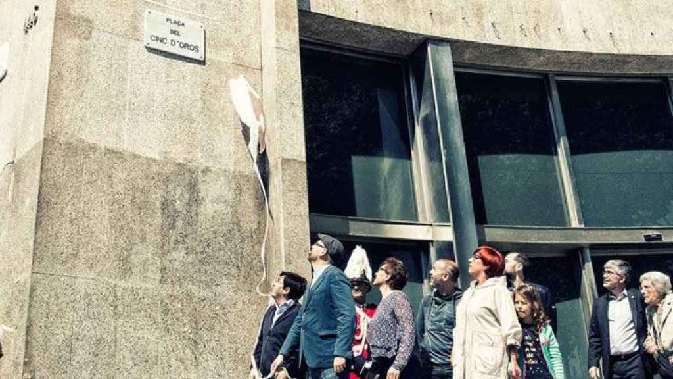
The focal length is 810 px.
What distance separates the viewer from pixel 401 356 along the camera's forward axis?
6270mm

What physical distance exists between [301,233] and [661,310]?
3328 mm

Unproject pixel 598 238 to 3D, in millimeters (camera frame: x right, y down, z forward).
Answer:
(3257, 609, 10078)

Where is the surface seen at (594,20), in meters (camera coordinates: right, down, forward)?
(3.40, -2.22, 10.69)

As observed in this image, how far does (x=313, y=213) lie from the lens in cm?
893

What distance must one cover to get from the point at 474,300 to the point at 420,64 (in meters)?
4.86

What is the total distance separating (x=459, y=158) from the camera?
376 inches

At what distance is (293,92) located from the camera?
8516 millimetres

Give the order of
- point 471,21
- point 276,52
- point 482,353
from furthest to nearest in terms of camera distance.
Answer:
point 471,21 → point 276,52 → point 482,353

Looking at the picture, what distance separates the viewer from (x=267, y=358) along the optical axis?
6816 millimetres

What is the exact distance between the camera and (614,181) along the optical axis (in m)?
10.5

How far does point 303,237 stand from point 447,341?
1.93 metres

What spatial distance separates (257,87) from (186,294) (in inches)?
95.9

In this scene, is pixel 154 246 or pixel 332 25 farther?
pixel 332 25

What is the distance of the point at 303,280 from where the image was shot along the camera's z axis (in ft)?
23.3

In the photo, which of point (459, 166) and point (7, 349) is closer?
point (7, 349)

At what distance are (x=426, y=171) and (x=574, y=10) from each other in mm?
3048

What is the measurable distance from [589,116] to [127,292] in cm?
671

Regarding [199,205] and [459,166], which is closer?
[199,205]

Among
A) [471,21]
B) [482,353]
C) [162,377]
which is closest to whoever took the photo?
[482,353]

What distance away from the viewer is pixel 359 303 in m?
7.09

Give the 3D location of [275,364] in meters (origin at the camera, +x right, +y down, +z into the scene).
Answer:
(-0.48, 1.39, 6.43)

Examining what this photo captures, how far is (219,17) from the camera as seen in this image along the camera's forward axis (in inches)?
341
